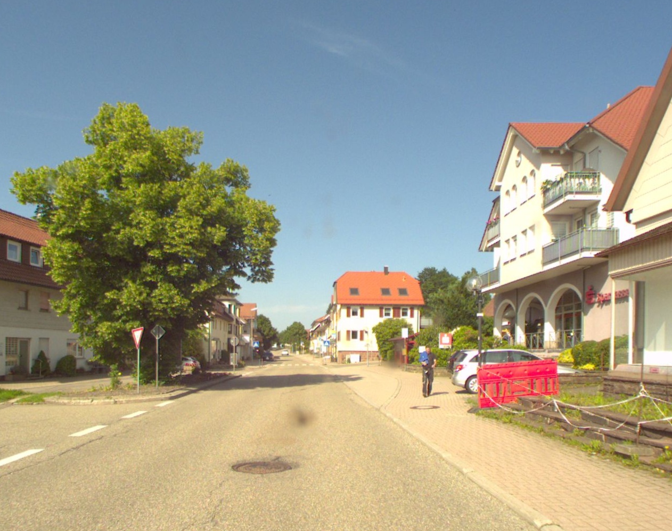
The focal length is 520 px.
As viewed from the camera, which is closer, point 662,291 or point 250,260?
point 662,291

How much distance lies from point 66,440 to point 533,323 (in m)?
35.5

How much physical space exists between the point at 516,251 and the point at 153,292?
825 inches

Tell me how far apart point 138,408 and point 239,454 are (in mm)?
8781

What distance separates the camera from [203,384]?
2371 centimetres

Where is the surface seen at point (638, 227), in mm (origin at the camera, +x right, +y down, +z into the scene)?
(6573, -728, 12274)

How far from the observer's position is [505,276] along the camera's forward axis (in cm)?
3233

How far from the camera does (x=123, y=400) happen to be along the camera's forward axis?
16497 mm

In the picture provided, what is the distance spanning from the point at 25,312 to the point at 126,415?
1990cm

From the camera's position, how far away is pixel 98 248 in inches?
789

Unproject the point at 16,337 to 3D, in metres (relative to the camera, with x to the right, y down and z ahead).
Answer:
(-18.17, 3.96, 27.56)

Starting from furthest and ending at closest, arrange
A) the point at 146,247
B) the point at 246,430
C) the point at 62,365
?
the point at 62,365, the point at 146,247, the point at 246,430

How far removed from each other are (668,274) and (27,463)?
12.3 metres

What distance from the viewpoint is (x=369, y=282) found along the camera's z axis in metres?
68.5

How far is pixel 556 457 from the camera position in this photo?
708cm

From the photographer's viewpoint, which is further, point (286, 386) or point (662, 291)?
point (286, 386)

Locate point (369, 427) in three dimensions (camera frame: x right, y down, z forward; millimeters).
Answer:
(677, 3347, 10526)

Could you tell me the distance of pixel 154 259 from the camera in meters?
20.2

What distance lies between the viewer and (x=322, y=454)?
7.57m

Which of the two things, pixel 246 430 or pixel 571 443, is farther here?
pixel 246 430

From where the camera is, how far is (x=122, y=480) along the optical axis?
5912mm

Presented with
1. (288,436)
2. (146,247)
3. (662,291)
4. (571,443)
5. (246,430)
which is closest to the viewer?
(571,443)

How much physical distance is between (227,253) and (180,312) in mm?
4643
